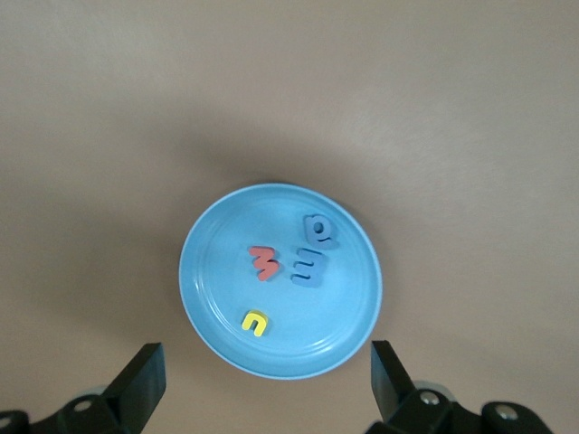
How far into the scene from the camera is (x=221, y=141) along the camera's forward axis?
0.34 m

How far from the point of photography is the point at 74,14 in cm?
34.1

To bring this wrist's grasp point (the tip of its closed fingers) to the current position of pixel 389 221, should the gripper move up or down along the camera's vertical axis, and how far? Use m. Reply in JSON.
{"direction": "up", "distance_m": 0.057}

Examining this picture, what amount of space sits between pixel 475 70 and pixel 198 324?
349mm

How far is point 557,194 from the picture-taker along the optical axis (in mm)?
304

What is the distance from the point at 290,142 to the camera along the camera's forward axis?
1.088 ft

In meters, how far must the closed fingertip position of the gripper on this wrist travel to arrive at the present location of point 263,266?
0.18

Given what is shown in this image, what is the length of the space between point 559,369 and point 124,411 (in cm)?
38.6

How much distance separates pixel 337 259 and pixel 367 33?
206 mm

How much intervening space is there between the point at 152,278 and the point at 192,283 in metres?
0.06

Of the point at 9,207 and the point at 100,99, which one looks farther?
the point at 9,207

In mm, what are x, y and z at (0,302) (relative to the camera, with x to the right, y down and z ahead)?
(-349, 101, 416)

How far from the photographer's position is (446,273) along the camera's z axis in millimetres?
330

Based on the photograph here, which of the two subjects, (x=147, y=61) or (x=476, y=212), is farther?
(x=147, y=61)

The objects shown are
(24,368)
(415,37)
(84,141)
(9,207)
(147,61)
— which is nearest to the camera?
(415,37)

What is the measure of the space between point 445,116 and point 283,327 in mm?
255

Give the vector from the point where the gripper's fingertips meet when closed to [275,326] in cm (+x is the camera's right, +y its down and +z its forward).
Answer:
(-0.6, 5.2, 19.8)

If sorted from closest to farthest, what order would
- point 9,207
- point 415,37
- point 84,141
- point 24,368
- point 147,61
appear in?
point 415,37 < point 147,61 < point 84,141 < point 9,207 < point 24,368

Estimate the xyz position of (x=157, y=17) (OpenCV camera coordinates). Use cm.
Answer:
(-12.7, -19.1, 32.9)

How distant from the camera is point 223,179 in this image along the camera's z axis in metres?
0.35

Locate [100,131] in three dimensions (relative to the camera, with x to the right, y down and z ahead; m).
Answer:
(-0.197, -0.090, 0.358)

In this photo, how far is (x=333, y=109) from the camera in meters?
0.32

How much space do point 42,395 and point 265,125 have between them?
433mm

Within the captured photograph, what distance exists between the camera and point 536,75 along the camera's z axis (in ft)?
0.95

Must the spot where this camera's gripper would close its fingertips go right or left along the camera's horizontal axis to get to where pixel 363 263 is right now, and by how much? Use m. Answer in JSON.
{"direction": "right", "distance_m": 0.078}

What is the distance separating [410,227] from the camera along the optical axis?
0.33 metres

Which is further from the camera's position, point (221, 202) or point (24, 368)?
point (24, 368)
